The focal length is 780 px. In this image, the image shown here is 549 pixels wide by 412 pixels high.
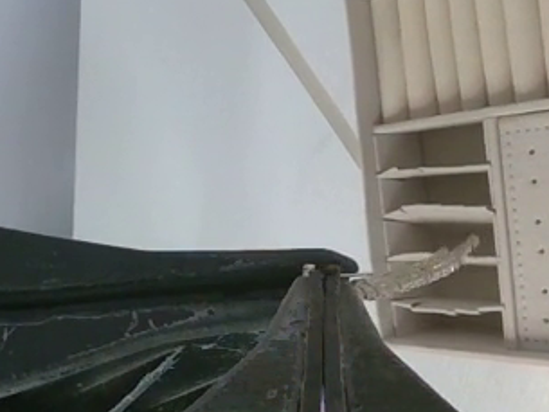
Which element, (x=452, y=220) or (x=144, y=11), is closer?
(x=452, y=220)

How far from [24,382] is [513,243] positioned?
0.220 m

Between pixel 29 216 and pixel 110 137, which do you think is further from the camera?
pixel 29 216

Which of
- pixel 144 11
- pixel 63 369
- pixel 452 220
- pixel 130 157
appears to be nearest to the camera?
pixel 63 369

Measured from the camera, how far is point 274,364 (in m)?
0.099

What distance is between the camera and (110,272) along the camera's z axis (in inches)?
6.32

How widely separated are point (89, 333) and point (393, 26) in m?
0.244

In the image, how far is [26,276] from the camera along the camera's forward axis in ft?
0.522

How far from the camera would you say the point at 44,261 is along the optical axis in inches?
6.36

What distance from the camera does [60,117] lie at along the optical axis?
0.769m

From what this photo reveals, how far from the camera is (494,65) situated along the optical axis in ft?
1.048

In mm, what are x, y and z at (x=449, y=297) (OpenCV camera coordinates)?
(80, 42, 350)

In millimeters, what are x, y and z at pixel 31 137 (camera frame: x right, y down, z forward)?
(-230, -65, 757)

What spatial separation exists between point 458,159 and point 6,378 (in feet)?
0.780

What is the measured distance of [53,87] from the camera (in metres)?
0.756

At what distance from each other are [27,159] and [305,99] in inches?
14.41

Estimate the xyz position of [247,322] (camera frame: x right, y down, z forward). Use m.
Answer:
(-0.005, 0.023, 0.157)

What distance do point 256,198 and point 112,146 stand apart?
18.7 centimetres

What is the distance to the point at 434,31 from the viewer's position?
0.340 m

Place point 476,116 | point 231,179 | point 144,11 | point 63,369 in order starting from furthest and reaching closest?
1. point 144,11
2. point 231,179
3. point 476,116
4. point 63,369

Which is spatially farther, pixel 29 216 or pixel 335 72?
pixel 29 216

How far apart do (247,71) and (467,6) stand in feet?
0.765

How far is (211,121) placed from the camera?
22.54 inches
